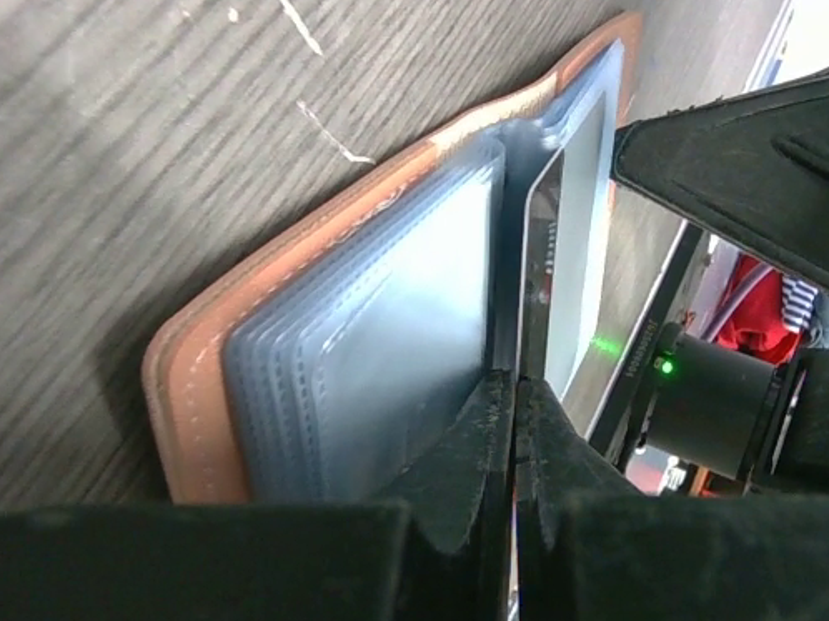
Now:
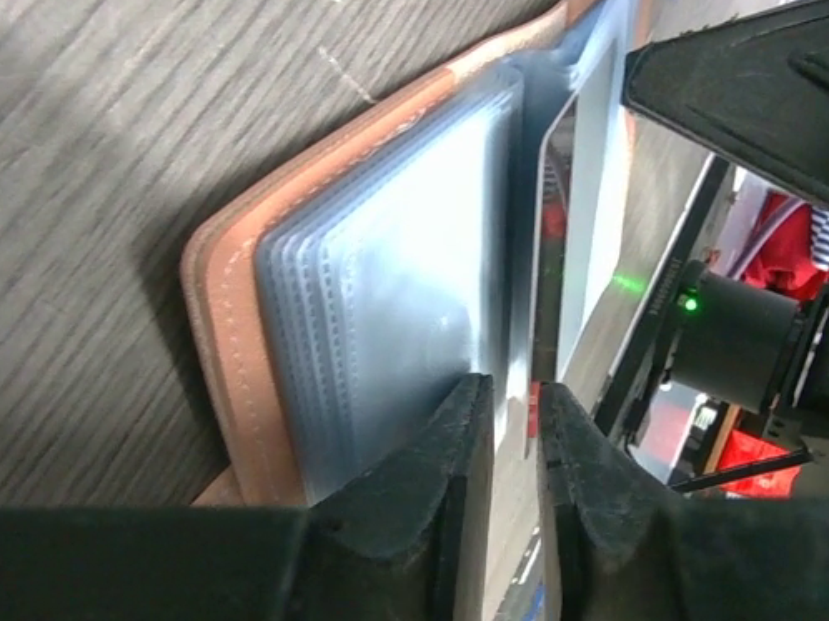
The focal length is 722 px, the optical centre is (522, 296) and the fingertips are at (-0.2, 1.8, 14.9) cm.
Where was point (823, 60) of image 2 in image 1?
[805, 142]
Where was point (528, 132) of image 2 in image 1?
[510, 202]
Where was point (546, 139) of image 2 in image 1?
[528, 202]
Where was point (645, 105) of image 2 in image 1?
[633, 180]
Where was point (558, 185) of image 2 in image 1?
[542, 250]
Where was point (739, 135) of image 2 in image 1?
[725, 211]
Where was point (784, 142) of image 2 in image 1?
[768, 218]
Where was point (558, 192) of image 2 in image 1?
[542, 255]
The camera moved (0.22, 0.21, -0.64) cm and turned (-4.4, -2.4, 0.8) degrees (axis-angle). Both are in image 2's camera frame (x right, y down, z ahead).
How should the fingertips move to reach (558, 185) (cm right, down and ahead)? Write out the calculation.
Match in image 1: (542, 250)
Lens distortion: small
Corrected for the turn = (542, 250) rotated by (4.4, 2.4, -0.8) degrees = (572, 193)
Parallax in x = 572 − 558 = 14 px
Pixels from centre = 572 − 522 = 50 px
Depth = (focal length × move right − pixels from centre × move ahead) / parallax = (722 × 0.22 − 50 × (-0.64)) / 14 = (158.84 − (-32)) / 14 = 190.84 / 14 = 13.6 cm
Right of the camera = (x − centre x) × depth / focal length = (558 − 522) × 13.6 / 722 = 0.7 cm
Down from the camera = (y − centre y) × depth / focal length = (185 − 296) × 13.6 / 722 = -2.1 cm
From the fingertips = (right, down, depth) − fingertips = (0.7, -2.1, 13.6) − (-0.2, 1.8, 14.9) = (0.9, -3.9, -1.3) cm
Would closing now pinch that exact spot? no
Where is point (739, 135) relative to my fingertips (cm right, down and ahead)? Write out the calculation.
Match in image 1: (725, 211)
Lens distortion: small
Corrected for the turn = (725, 211) rotated by (4.4, 2.4, -0.8) degrees = (759, 150)
Parallax in x = 759 − 739 = 20 px
Pixels from centre = 759 − 522 = 237 px
Depth = (focal length × move right − pixels from centre × move ahead) / parallax = (722 × 0.22 − 237 × (-0.64)) / 20 = (158.84 − (-151.68)) / 20 = 310.52 / 20 = 15.5 cm
Right of the camera = (x − centre x) × depth / focal length = (739 − 522) × 15.5 / 722 = 4.7 cm
Down from the camera = (y − centre y) × depth / focal length = (135 − 296) × 15.5 / 722 = -3.5 cm
From the fingertips = (right, down, depth) − fingertips = (4.7, -3.5, 15.5) − (-0.2, 1.8, 14.9) = (4.9, -5.3, 0.6) cm
Would closing now pinch that exact spot? no
